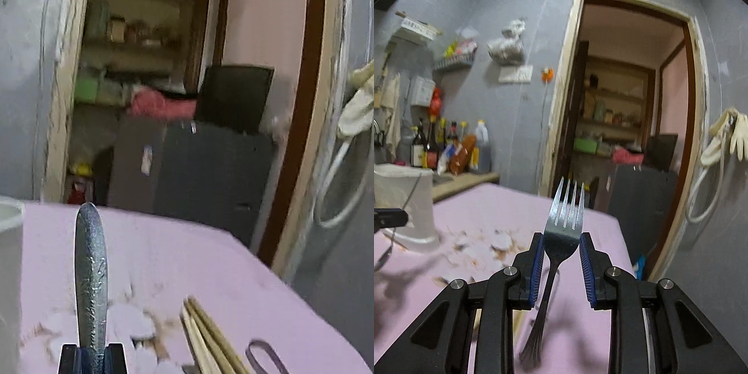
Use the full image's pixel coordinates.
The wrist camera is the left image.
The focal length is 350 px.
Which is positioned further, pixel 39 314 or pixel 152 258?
pixel 152 258

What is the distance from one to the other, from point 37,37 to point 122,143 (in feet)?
2.866

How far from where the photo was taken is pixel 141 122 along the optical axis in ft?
4.480

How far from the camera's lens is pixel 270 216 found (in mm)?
1149

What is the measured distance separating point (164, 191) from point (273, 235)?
40.1 centimetres

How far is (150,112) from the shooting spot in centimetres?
182.0

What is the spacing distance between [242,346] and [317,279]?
872 millimetres

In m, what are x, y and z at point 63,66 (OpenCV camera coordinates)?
(-0.244, -0.267, 0.693)

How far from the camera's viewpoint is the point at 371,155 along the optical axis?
881mm

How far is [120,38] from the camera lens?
1.922 metres

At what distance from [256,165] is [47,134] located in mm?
896

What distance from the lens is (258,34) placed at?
157.3 cm

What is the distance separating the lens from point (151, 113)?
1.801 metres

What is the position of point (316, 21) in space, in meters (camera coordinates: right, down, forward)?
(0.436, -0.533, 0.981)

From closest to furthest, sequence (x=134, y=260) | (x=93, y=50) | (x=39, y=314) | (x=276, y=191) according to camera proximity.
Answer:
(x=39, y=314) → (x=134, y=260) → (x=276, y=191) → (x=93, y=50)

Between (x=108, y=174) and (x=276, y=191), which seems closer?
(x=276, y=191)

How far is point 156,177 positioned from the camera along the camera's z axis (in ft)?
4.013
